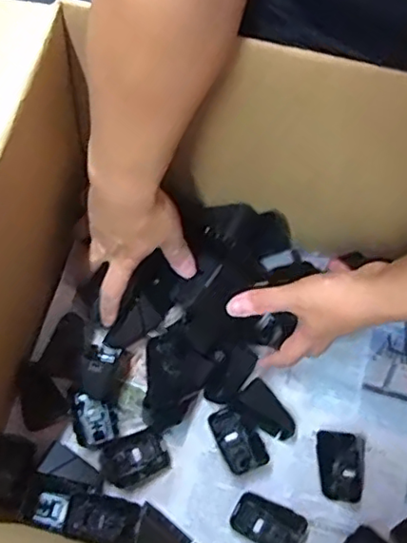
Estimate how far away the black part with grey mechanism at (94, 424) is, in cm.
60.8
